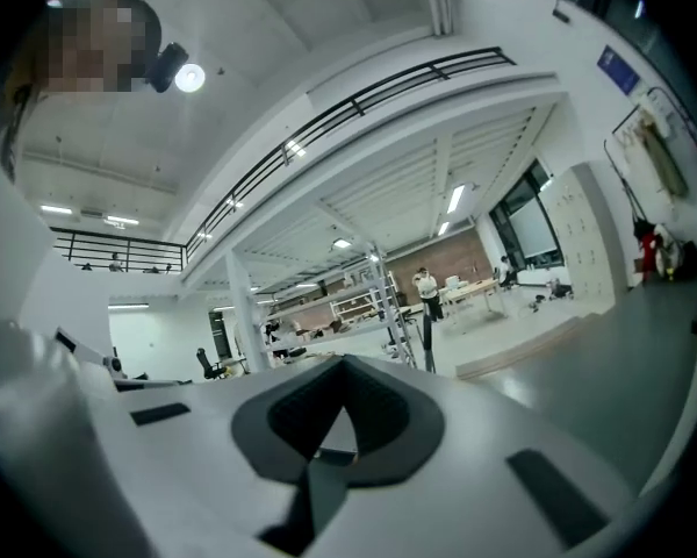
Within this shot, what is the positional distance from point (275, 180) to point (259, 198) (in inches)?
13.39

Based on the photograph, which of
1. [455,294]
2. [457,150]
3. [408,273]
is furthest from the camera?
[408,273]

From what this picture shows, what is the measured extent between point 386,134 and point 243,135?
136.42 inches

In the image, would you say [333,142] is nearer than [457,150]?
Yes

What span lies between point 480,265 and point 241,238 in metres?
6.46

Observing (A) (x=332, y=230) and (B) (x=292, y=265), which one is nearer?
(A) (x=332, y=230)

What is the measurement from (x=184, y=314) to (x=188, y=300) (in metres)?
0.50

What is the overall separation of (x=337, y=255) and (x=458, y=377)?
81.92 inches

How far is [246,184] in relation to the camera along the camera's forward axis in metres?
2.64

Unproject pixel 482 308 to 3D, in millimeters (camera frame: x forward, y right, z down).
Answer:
(3879, 3457, 785)

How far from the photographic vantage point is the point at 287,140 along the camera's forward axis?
2.22 meters

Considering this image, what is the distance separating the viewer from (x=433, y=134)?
142.9cm

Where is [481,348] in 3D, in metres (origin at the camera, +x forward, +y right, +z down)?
(2.178, 1.986, 1.043)

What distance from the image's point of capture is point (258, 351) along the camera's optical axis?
7.601 ft

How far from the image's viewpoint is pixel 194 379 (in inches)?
149.61

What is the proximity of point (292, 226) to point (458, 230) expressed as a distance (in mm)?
5190

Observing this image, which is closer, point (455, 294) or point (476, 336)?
point (476, 336)

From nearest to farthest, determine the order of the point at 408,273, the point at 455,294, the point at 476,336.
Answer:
the point at 476,336
the point at 455,294
the point at 408,273

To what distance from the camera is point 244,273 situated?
2600mm

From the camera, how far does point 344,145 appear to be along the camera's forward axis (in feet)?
5.43

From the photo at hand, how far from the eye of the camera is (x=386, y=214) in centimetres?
365.4

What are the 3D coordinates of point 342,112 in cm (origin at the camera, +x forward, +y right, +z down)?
(185.6, -7.1, -232.0)

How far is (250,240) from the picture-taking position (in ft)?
8.04
